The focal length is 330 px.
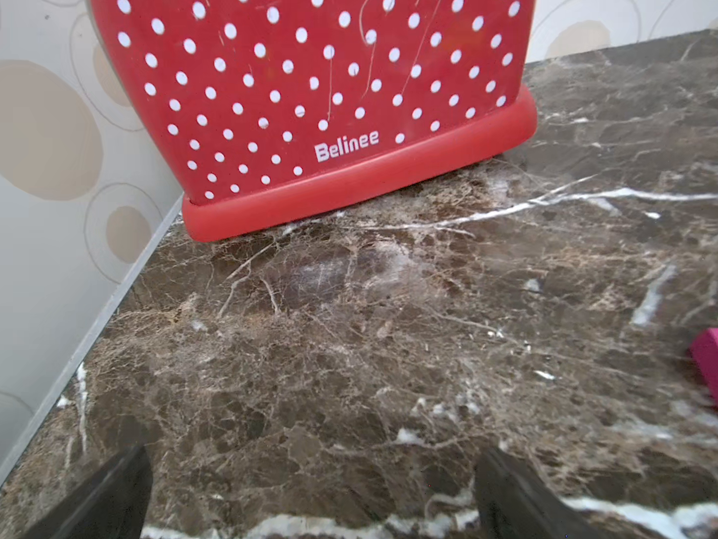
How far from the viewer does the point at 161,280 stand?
252 millimetres

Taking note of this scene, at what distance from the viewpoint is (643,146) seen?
0.849ft

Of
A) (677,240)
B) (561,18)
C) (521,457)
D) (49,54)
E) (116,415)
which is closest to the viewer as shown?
(521,457)

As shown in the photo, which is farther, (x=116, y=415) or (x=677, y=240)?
(x=677, y=240)

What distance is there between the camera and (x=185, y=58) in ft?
0.572

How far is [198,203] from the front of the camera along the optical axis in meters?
0.238

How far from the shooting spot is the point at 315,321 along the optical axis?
0.672 ft

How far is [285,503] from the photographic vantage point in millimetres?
144

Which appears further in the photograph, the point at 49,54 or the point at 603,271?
the point at 49,54

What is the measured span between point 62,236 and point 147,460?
0.285 metres

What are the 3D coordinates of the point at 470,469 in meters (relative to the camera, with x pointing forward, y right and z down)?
(0.145, 0.045, 0.078)

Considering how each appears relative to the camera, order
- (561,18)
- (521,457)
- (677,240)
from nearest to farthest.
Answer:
(521,457) < (677,240) < (561,18)

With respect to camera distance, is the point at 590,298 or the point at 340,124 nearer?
the point at 590,298

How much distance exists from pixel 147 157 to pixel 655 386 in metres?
0.457

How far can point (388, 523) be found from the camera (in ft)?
0.443

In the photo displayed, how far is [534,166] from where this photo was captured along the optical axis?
0.865 ft

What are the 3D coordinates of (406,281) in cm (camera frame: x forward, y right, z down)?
(21.5, 2.8, 0.7)

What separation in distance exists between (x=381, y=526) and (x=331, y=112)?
205 mm

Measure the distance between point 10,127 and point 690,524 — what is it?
1.452 feet

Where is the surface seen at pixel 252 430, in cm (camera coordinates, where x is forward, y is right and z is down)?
(16.6, -5.7, 7.9)

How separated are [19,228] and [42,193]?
0.035 metres

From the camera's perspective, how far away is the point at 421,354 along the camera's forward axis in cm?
18.1

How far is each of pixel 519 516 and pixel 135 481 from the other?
0.310 feet
